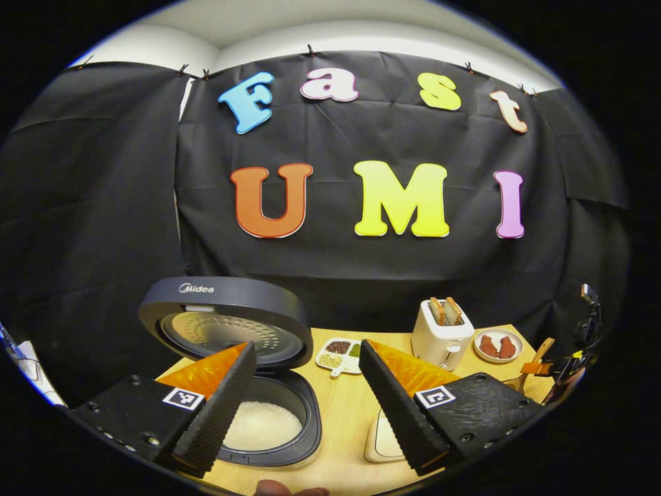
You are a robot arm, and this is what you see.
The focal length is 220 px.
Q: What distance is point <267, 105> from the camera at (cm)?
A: Looks like 69.4 centimetres.
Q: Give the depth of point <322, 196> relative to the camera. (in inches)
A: It's about 30.1 inches away.
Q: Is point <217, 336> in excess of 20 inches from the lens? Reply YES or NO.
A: NO
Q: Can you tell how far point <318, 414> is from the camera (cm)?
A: Maybe 23.1 centimetres.
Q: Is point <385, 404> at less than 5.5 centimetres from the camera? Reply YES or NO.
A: NO
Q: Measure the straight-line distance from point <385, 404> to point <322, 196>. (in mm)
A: My estimate is 745 millimetres.
